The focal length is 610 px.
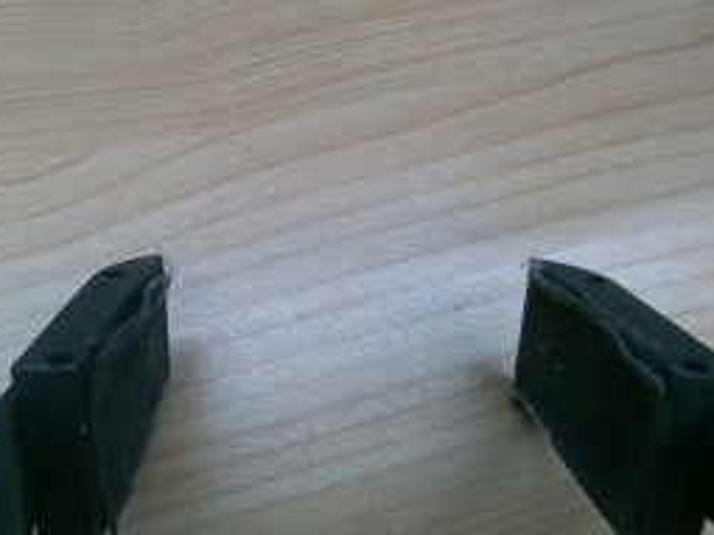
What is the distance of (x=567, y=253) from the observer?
127mm

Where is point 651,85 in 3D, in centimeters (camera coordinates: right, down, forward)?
(6.9, -4.3, 15.3)

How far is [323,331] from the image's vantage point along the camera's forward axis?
0.368 ft

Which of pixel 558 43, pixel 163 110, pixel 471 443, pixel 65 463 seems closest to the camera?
pixel 65 463

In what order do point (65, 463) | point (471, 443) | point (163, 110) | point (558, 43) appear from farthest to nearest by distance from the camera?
point (558, 43) → point (163, 110) → point (471, 443) → point (65, 463)

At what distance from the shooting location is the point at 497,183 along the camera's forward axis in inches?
5.26

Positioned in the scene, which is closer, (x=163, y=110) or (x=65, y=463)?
(x=65, y=463)

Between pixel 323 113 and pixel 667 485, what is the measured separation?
99 millimetres

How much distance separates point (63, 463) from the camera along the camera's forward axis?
0.205ft

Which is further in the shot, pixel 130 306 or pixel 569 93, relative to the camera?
pixel 569 93

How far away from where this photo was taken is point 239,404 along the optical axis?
104 millimetres

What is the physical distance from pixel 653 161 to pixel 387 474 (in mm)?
92

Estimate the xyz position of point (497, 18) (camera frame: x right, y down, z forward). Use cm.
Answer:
(3.5, -6.4, 16.1)

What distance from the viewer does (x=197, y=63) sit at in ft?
0.467

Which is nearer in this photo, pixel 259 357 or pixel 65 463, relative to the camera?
pixel 65 463

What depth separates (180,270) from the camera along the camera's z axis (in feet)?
0.377

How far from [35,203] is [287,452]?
0.237 feet

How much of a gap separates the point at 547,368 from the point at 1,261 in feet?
0.326

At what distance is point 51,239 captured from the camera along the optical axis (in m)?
0.115

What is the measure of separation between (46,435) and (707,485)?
0.235 ft

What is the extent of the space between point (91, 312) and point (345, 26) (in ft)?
0.358

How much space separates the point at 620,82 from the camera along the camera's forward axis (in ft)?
0.501

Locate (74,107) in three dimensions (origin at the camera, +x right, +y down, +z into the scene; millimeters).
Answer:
(-64, -36, 132)
